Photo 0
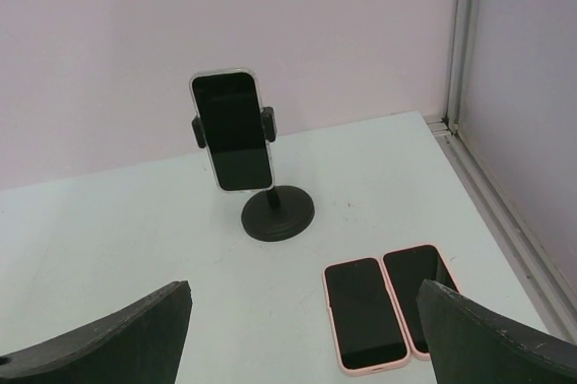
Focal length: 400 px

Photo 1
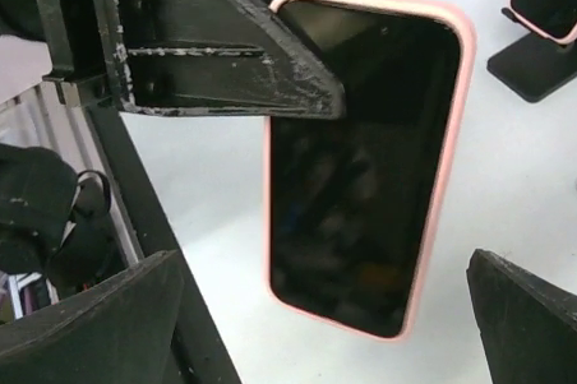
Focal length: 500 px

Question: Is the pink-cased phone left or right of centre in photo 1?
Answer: right

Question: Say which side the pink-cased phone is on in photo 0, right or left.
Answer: right

